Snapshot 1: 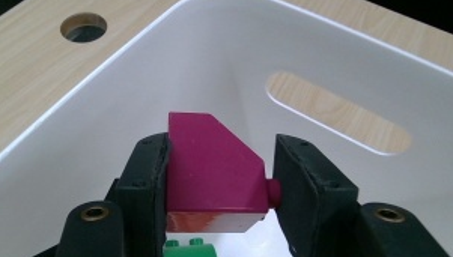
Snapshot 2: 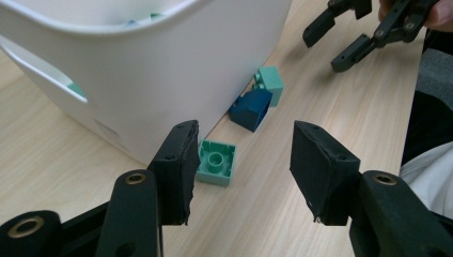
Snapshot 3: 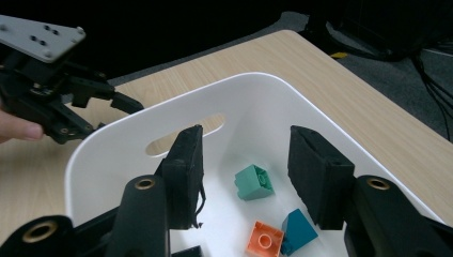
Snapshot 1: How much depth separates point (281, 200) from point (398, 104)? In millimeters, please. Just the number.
72
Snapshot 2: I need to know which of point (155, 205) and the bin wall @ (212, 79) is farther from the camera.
bin wall @ (212, 79)
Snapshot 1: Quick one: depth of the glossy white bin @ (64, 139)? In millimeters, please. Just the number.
119
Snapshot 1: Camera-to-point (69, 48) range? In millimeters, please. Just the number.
327
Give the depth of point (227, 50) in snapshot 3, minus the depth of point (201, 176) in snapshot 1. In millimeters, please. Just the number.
388
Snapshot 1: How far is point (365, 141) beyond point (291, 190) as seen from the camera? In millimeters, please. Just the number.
223
